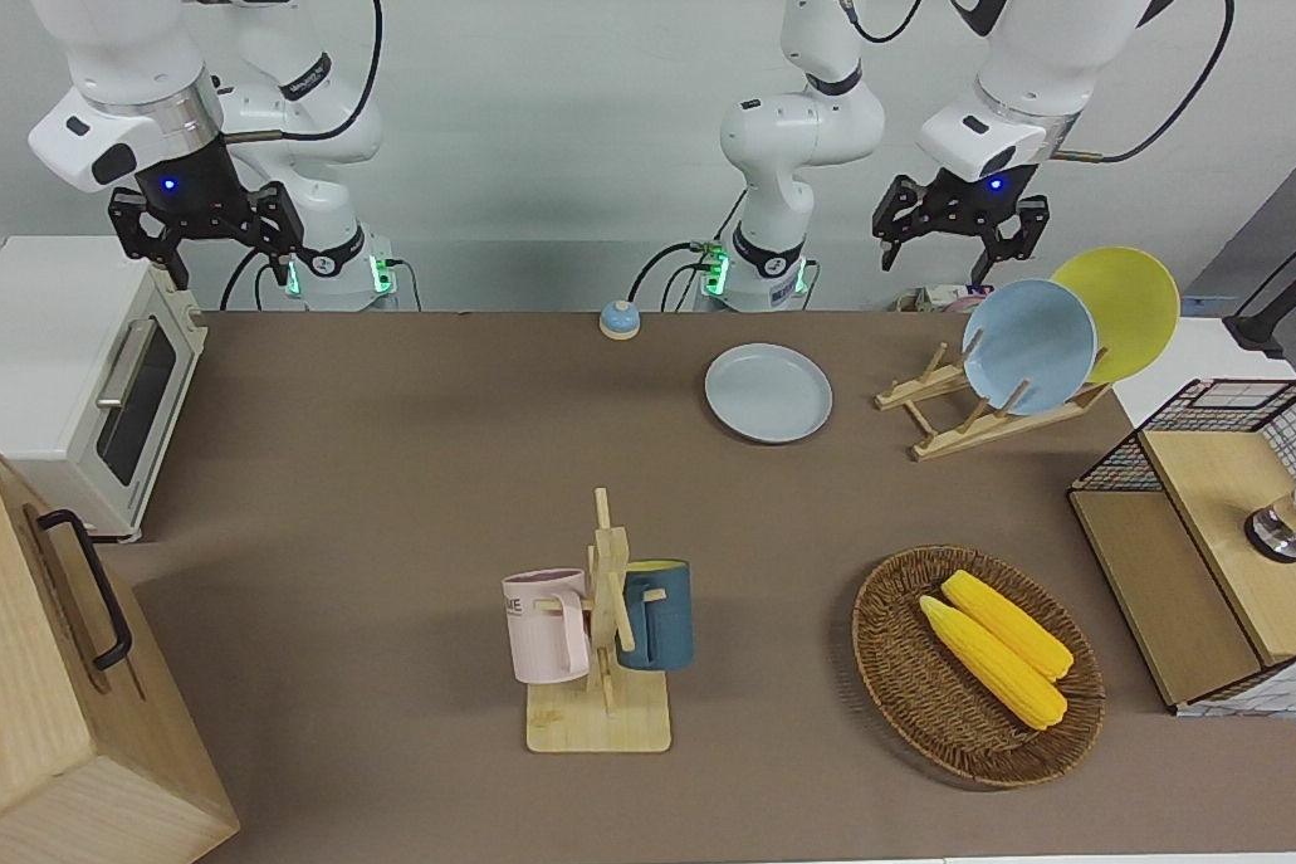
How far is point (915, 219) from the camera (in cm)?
77.3
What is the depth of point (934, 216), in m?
0.753
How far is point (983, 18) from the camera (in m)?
0.624
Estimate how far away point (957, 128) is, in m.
0.643
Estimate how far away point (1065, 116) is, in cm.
61.9
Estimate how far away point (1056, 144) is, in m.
0.647
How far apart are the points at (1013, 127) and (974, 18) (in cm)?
9.6
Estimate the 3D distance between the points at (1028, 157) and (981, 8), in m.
0.126
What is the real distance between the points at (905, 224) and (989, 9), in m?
0.213
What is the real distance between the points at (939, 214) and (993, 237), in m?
0.058
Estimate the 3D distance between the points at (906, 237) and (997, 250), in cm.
8.9
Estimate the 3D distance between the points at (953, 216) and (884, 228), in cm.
6.3
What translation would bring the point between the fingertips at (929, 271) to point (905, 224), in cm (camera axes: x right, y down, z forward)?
-4.0, -4.0, -3.3
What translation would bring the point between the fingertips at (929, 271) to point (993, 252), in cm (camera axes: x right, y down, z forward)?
3.9, -0.6, -5.3
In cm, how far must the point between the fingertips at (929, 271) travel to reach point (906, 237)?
6.8
